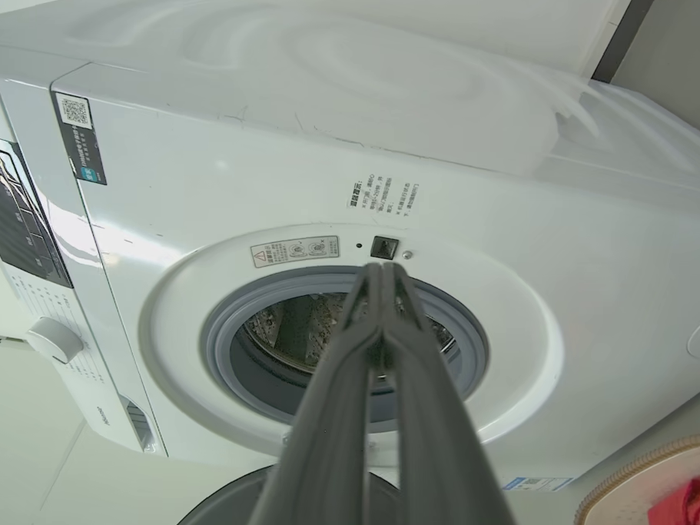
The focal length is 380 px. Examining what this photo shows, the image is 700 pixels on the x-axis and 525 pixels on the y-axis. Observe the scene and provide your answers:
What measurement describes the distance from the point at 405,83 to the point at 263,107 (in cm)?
18.6

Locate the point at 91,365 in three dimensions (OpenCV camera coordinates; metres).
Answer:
(-0.311, 0.124, 0.473)

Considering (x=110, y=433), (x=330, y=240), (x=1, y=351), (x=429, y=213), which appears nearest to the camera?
(x=429, y=213)

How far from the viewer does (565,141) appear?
347 mm

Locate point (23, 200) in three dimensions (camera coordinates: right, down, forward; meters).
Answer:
(-0.263, -0.050, 0.313)

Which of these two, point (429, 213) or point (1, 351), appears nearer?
point (429, 213)

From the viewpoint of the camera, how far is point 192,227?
12.27 inches

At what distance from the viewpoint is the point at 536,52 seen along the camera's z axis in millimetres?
726

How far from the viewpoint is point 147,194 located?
29.4 centimetres

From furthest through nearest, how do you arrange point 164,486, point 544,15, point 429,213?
point 164,486 → point 544,15 → point 429,213

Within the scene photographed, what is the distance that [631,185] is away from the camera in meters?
0.292

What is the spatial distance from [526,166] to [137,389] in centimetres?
51.5

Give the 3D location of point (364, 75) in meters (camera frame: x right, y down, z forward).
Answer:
(0.015, -0.194, 0.385)

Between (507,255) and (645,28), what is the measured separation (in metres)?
0.714

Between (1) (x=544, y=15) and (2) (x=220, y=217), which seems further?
(1) (x=544, y=15)

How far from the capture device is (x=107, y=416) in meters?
0.565

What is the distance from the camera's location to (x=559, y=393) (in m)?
0.451

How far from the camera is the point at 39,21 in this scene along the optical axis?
1.060 feet

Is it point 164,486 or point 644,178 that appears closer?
point 644,178

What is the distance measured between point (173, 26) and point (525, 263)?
41.0 centimetres

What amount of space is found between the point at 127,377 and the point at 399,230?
39.0cm

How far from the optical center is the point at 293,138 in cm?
25.7

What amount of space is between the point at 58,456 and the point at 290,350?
0.790 metres
